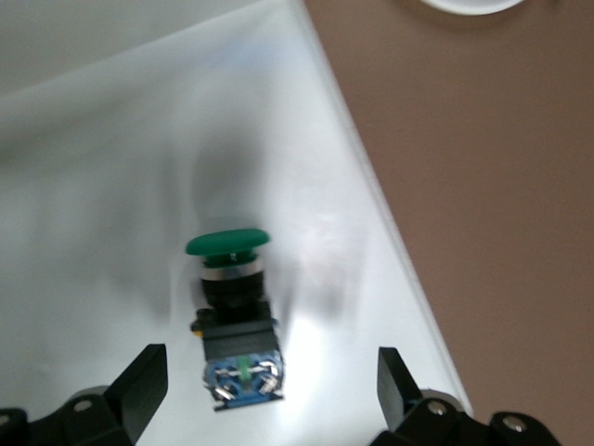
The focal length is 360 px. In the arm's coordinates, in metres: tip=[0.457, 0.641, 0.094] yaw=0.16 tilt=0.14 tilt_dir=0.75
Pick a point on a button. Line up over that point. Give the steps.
Button: pixel (231, 303)
Spot straight below the gripper: (274, 347)
Offset right in the picture ≈ -0.020 m
Offset up in the picture ≈ 0.020 m
Picture right, in the arm's axes = (cos(yaw), sin(yaw)) = (cos(0.16), sin(0.16)) = (0.987, 0.159)
Picture up, in the arm's axes = (-sin(yaw), cos(yaw)) = (-0.159, 0.987)
Move = offset right × picture right + offset up × picture up = -0.020 × (0.987, 0.159) + 0.020 × (-0.159, 0.987) = (-0.023, 0.017) m
New position = tip + move = (0.457, 0.641) + (-0.023, 0.017) = (0.434, 0.658) m
Length of the move = √((-0.023)² + 0.017²) = 0.029 m
Lined up to begin with (within 0.02 m)? 0.029 ≥ 0.02, so no
